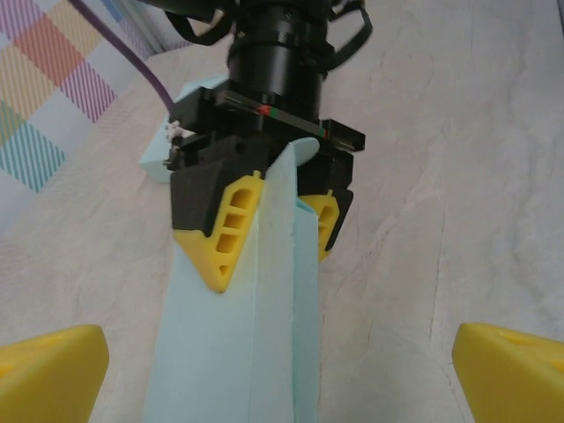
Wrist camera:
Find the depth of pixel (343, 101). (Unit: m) It's about 0.398 m away.
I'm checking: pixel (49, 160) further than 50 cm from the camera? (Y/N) Y
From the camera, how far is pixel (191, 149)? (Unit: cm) Roughly 19.7 cm.
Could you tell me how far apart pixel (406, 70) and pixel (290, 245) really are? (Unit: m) Somewhere around 0.330 m.
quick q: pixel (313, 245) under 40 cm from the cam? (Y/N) Y
